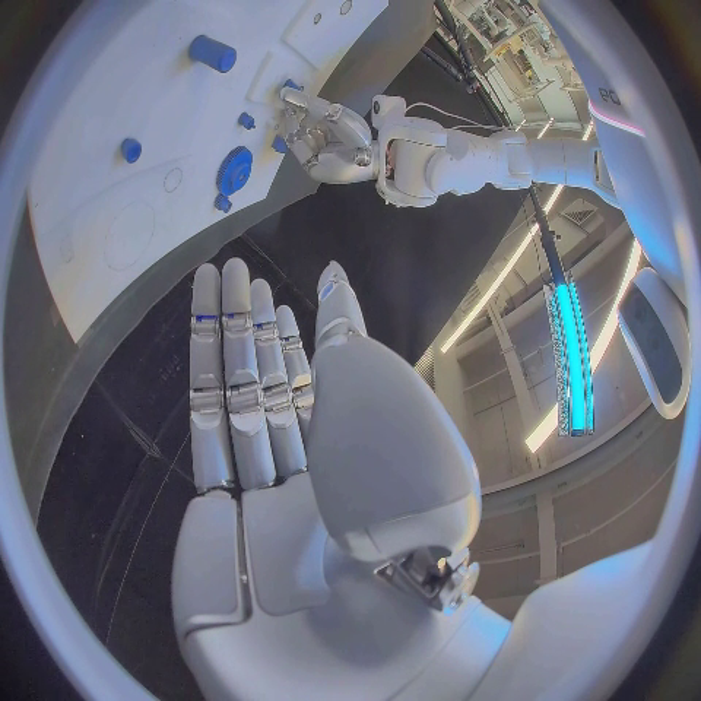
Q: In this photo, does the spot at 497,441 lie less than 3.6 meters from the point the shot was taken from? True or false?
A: true
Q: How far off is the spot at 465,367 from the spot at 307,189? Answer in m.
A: 2.87 meters
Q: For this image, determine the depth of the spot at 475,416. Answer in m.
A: 2.34 meters
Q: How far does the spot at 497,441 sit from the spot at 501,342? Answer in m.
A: 1.03 meters
